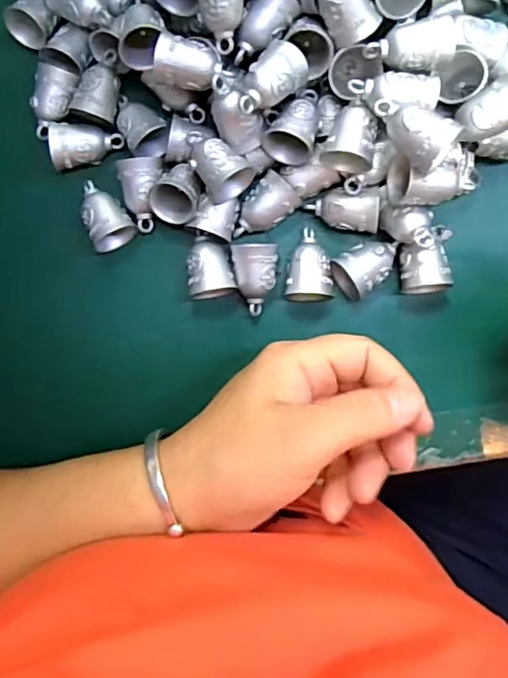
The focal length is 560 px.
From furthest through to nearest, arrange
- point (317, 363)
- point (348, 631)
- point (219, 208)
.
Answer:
1. point (219, 208)
2. point (317, 363)
3. point (348, 631)

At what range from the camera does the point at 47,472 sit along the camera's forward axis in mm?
252

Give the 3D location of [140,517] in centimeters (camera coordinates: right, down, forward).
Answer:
(-4.7, 7.1, 23.6)

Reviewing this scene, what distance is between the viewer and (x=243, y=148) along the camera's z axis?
0.267 m

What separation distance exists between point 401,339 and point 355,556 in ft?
0.352

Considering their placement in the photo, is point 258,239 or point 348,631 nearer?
point 348,631

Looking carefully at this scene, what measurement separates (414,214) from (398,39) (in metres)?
0.080

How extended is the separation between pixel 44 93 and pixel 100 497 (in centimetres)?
20.0

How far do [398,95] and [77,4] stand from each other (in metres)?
0.162

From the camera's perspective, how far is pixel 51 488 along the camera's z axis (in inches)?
9.65

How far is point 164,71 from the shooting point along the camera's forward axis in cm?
24.5

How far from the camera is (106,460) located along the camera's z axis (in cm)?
24.7

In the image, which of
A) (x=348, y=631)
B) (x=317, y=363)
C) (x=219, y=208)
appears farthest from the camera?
(x=219, y=208)

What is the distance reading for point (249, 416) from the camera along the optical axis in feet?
0.756

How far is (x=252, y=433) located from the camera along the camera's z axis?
226 mm

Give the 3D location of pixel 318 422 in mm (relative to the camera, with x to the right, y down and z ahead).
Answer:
(24, 31, 226)

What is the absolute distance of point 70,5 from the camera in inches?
10.10

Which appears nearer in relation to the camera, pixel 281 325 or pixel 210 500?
pixel 210 500

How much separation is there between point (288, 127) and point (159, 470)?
163 millimetres

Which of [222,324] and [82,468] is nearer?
[82,468]

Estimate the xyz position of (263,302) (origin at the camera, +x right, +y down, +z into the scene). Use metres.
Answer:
(0.005, -0.020, 0.298)

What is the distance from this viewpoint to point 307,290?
0.284 meters

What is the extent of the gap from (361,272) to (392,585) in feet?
0.442
